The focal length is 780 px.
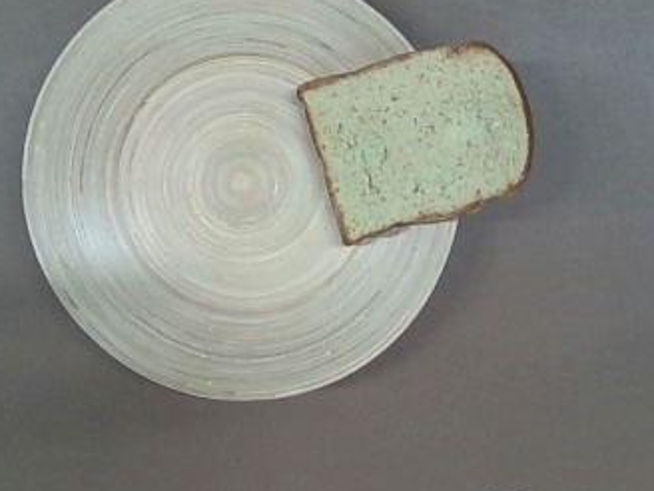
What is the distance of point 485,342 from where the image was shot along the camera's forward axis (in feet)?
1.898

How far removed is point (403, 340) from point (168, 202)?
0.662 feet

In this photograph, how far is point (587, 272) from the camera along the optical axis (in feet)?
1.861

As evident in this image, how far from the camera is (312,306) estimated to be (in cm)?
55.8

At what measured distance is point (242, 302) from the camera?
56.4 centimetres

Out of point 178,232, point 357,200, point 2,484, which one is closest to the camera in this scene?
point 357,200

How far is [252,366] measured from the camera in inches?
21.87

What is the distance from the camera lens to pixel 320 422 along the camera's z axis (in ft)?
1.944

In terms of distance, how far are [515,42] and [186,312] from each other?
1.002 feet

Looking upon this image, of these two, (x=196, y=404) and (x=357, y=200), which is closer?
(x=357, y=200)

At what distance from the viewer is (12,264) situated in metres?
0.583

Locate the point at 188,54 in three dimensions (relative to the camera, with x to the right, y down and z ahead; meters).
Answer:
(-0.098, -0.134, 0.538)

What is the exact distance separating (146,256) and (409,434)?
23.8 cm

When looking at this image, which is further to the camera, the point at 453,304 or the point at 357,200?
the point at 453,304

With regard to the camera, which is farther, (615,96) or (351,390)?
(351,390)

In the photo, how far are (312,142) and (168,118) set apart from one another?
0.105 meters

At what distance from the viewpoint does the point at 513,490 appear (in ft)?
1.944

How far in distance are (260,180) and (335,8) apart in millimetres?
132

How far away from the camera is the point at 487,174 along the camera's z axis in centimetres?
49.1

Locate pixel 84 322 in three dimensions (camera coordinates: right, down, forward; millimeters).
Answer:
(-174, 55, 553)

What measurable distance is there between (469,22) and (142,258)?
0.290 metres

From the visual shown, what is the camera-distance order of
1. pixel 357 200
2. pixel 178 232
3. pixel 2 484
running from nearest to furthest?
1. pixel 357 200
2. pixel 178 232
3. pixel 2 484

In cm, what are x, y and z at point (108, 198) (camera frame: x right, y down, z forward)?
(-15.8, -3.4, 55.5)
